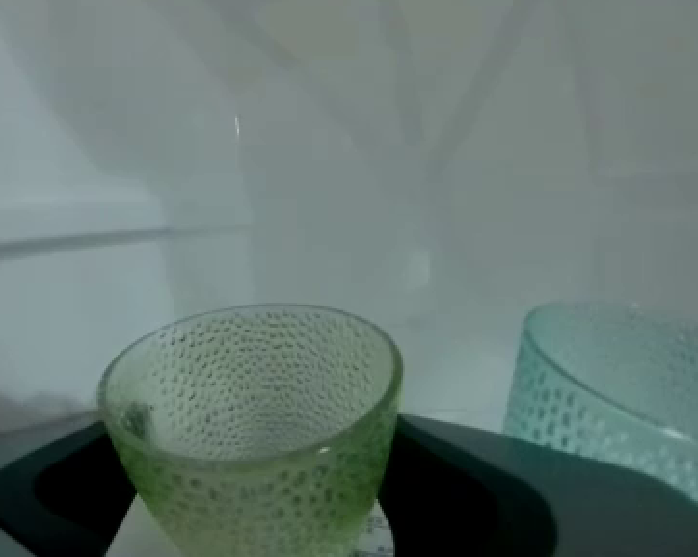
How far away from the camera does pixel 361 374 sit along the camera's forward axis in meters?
0.101

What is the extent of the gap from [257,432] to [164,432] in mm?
36

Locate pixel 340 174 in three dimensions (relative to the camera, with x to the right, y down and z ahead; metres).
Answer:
(-0.003, -0.058, 0.158)

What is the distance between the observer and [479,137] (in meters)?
0.148

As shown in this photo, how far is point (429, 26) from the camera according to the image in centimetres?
13.5

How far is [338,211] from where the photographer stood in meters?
0.163

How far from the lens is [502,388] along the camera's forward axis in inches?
6.86

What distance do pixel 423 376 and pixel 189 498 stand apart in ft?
0.495

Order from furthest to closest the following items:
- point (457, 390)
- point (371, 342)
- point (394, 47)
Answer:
1. point (457, 390)
2. point (394, 47)
3. point (371, 342)

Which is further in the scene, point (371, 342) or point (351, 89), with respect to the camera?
point (351, 89)

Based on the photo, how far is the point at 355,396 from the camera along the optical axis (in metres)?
0.103

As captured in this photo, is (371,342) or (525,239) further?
(525,239)

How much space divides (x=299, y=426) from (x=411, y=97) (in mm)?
169

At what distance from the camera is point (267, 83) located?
14.7cm

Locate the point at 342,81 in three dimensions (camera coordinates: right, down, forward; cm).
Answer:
(0.1, -10.9, 14.6)

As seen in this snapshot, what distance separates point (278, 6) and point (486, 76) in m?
0.125

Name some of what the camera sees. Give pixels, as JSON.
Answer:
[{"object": "dimpled green glass cup", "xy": [253, 426]}, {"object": "pale blue dimpled cup", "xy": [643, 399]}]

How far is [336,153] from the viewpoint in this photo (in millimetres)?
156
